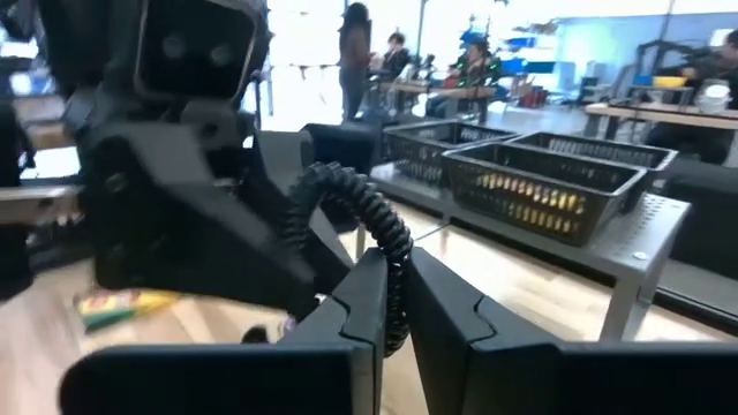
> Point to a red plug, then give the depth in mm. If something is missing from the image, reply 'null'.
null
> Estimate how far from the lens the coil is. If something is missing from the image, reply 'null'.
100 millimeters from the camera.
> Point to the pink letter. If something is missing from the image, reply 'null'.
null
